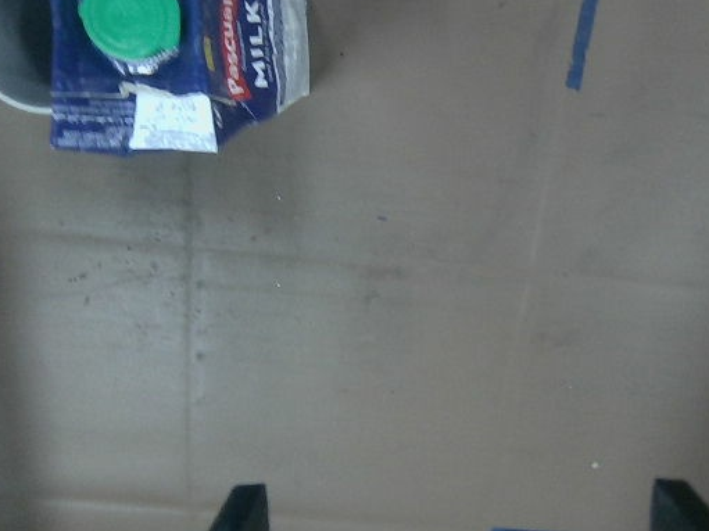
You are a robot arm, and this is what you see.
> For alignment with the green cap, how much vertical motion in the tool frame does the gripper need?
Up: 140 millimetres.
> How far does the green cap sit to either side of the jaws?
Left: 109 millimetres.
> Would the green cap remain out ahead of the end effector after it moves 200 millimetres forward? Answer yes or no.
No.
